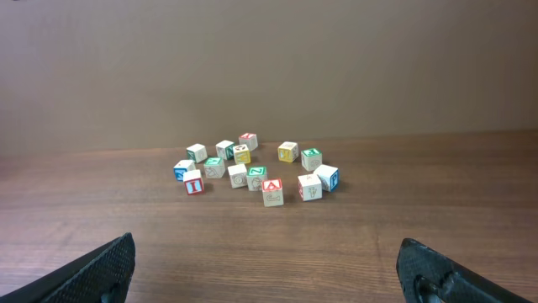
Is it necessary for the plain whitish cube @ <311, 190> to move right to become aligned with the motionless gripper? no
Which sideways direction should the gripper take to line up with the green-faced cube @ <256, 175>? left
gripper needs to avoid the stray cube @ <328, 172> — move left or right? left
